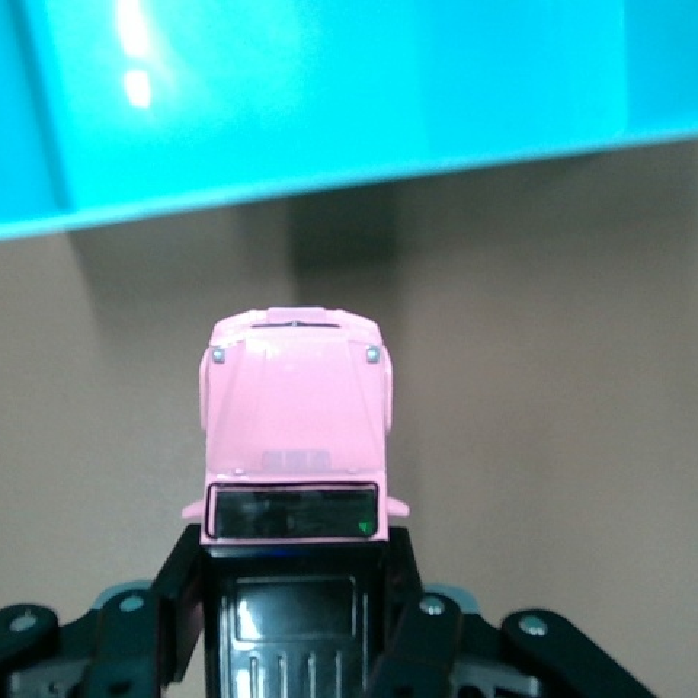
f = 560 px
Side to side, the width of the pink jeep toy is about 49 mm.
Judging by eye, the turquoise bin is 260 mm from the camera.
